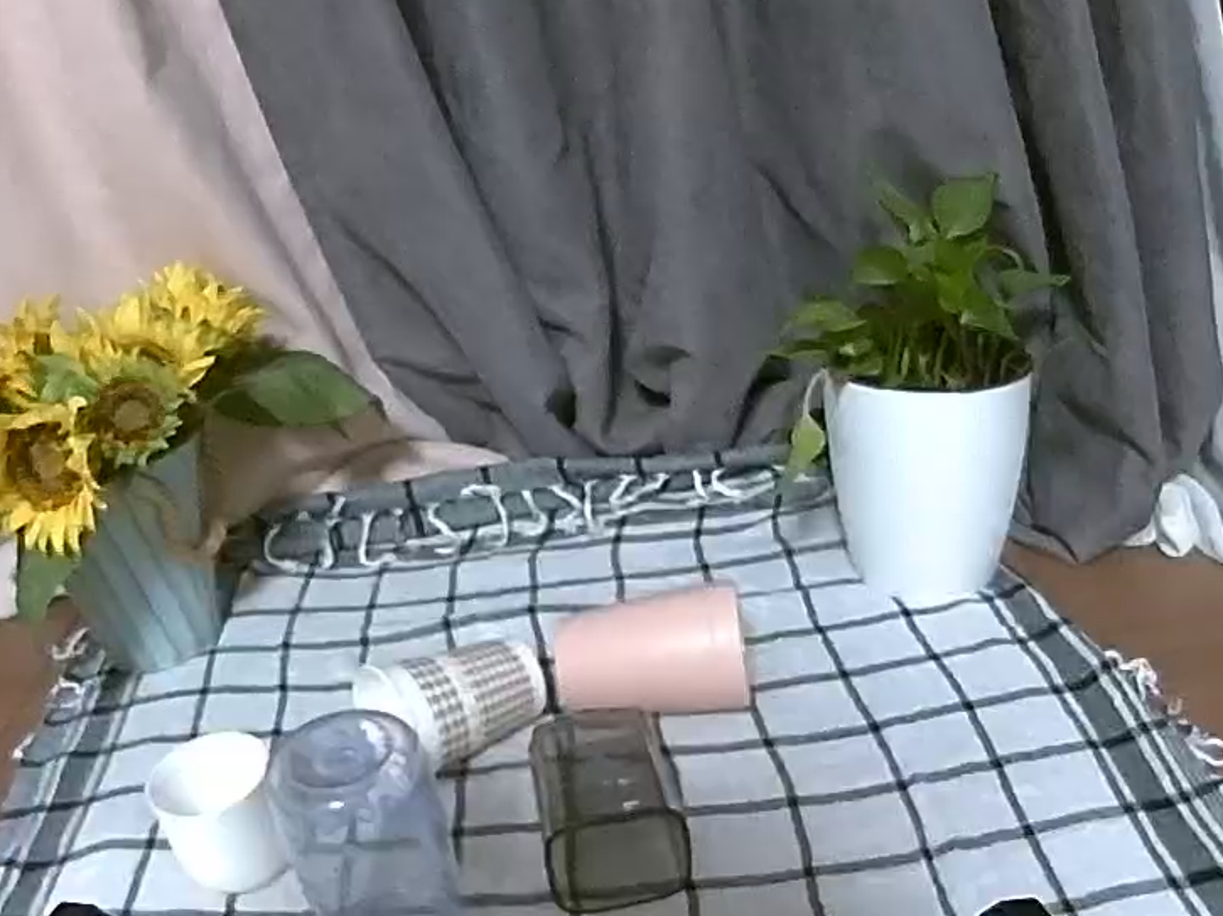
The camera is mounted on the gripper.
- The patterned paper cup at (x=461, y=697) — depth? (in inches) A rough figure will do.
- Approx. 22 inches
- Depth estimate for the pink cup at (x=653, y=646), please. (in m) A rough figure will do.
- Approx. 0.57 meters
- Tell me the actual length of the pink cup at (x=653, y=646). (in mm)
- Approx. 108 millimeters
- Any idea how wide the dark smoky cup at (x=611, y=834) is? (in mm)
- Approx. 71 millimeters
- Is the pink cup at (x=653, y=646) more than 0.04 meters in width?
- Yes
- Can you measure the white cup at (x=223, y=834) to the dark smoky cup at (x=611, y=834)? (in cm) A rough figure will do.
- Approx. 20 centimeters
